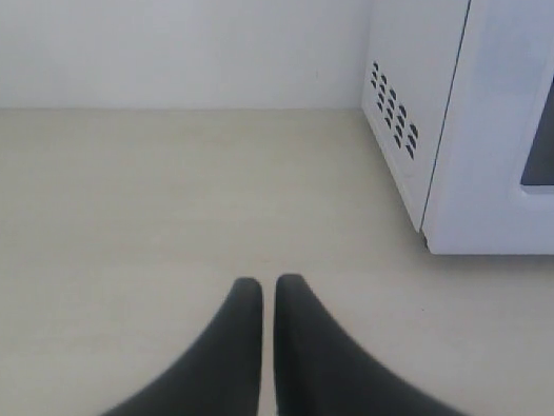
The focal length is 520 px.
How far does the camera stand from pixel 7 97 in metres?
0.651

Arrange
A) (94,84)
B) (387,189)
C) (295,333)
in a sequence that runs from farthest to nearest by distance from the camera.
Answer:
1. (94,84)
2. (387,189)
3. (295,333)

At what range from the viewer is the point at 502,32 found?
0.986ft

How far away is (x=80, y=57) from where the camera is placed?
624 mm

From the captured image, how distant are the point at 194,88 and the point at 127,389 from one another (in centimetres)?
42.6

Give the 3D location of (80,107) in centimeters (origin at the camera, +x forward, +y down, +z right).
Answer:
(65.2, -12.7, -24.8)

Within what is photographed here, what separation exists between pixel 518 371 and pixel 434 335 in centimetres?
5.4

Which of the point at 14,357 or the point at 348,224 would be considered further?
the point at 348,224

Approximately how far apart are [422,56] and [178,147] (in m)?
0.280

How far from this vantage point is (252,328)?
0.094 metres

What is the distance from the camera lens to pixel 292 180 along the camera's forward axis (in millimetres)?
527

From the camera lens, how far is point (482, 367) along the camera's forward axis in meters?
0.342

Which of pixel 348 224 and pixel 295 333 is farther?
pixel 348 224

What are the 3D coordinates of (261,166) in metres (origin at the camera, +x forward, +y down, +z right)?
(0.548, -0.044, -0.016)

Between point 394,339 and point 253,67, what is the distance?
40.0 centimetres

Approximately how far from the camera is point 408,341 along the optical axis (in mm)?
357

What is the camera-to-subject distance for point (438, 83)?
386 mm

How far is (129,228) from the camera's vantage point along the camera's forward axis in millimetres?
447

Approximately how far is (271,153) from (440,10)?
0.242 m

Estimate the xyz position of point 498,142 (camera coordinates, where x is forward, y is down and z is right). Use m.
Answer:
(0.346, -0.043, 0.146)

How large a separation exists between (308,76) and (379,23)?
117 millimetres

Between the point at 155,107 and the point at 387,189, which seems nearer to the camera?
the point at 387,189

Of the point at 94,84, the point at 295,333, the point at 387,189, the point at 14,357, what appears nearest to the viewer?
the point at 295,333
